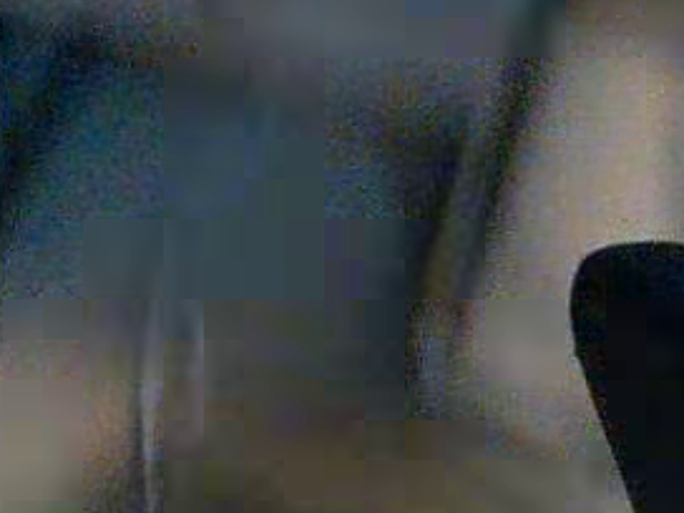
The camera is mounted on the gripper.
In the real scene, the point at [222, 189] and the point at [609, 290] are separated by 0.750 meters, point to point.
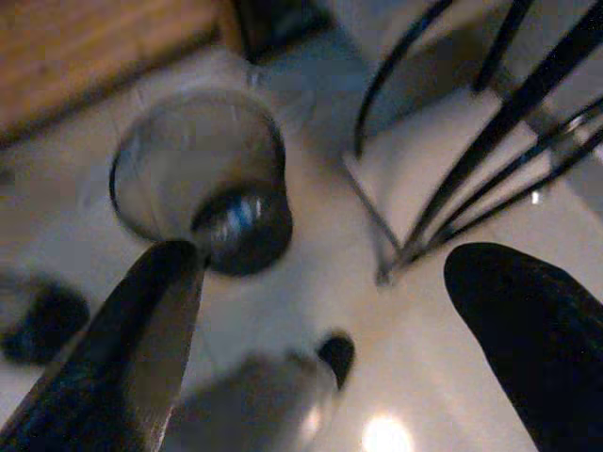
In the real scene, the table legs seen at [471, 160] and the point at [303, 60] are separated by 0.589 meters, point to point.
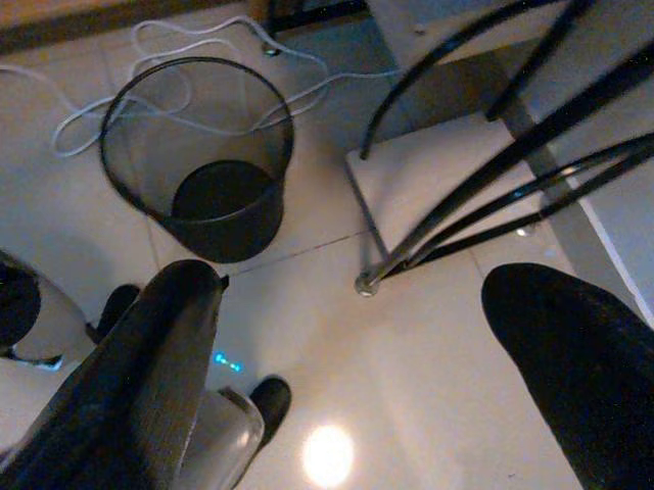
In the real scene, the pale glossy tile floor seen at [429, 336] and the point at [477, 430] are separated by 0.161 meters, point to point.
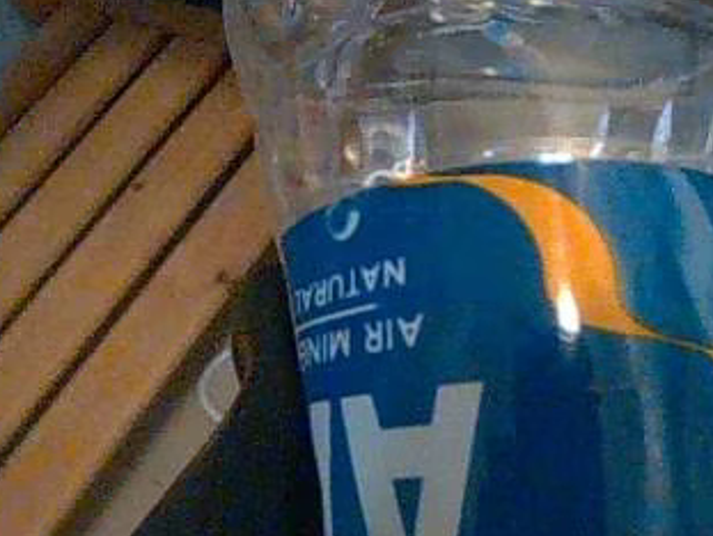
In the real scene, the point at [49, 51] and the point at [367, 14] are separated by 0.822 meters, point to point.
